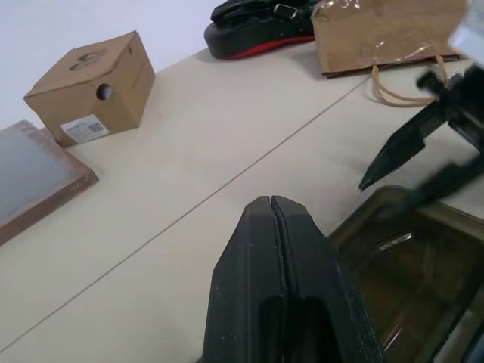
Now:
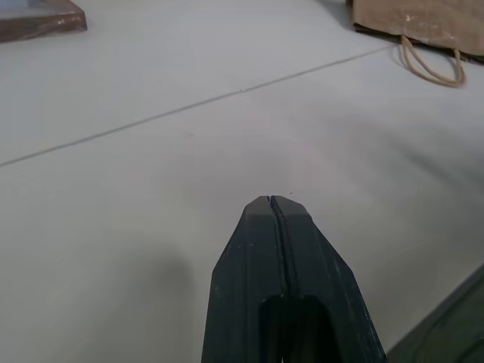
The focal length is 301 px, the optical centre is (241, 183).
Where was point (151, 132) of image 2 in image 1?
[131, 267]
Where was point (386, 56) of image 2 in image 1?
[359, 94]
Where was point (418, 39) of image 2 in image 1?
[392, 62]
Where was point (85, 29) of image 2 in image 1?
[97, 180]
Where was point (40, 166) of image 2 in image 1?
[55, 322]
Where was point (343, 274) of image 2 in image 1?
on the gripper
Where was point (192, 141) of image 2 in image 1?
[161, 265]
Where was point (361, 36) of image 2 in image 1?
[332, 82]
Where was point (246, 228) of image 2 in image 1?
on the gripper
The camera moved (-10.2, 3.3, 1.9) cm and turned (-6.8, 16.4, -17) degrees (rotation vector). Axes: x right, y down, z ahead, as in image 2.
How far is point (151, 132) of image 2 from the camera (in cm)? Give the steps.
In image 1: (131, 267)
Lens distortion: small
Corrected for the turn = (131, 267) rotated by (6.8, -16.4, 17) degrees = (4, 186)
Disparity in x = 4 − 151 = -147 px
Pixels from centre = 4 − 241 = -237 px
Depth = (focal length × move right − pixels from centre × move ahead) / disparity = (301 × (-10.2) − (-237) × 1.9) / (-147) = (-3070.2 − (-450.3)) / (-147) = -2619.9 / (-147) = 17.8 cm
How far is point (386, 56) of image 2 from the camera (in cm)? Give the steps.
In image 1: (359, 94)
Lens distortion: small
Corrected for the turn = (359, 94) rotated by (6.8, -16.4, 17) degrees = (295, 88)
Disparity in x = 295 − 386 = -91 px
Pixels from centre = 295 − 241 = 54 px
Depth = (focal length × move right − pixels from centre × move ahead) / disparity = (301 × (-10.2) − 54 × 1.9) / (-91) = (-3070.2 − 102.6) / (-91) = -3172.8 / (-91) = 34.9 cm
